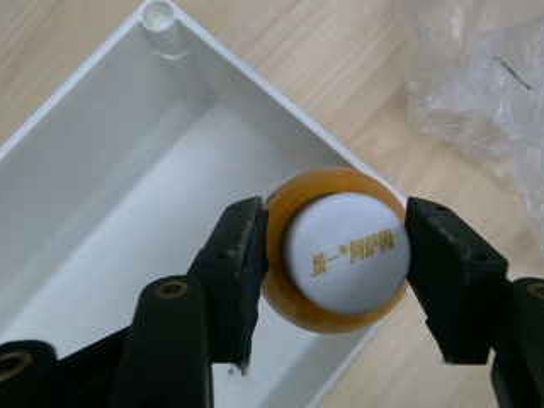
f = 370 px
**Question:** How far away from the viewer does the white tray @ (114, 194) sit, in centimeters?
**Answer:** 26.7 cm

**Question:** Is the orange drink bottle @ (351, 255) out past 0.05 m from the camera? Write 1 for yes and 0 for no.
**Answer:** 1

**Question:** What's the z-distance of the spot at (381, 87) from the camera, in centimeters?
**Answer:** 26.2 cm

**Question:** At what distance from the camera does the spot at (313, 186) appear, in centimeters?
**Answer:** 10.3 cm

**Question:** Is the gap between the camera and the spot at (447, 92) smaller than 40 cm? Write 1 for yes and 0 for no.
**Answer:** 1

